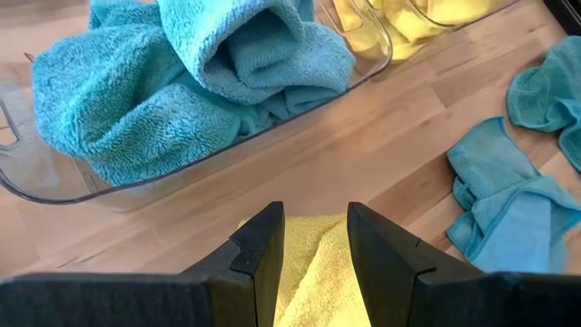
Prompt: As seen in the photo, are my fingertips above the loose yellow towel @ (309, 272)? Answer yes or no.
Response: yes

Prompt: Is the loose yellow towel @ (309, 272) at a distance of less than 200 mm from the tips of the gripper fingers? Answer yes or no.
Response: yes

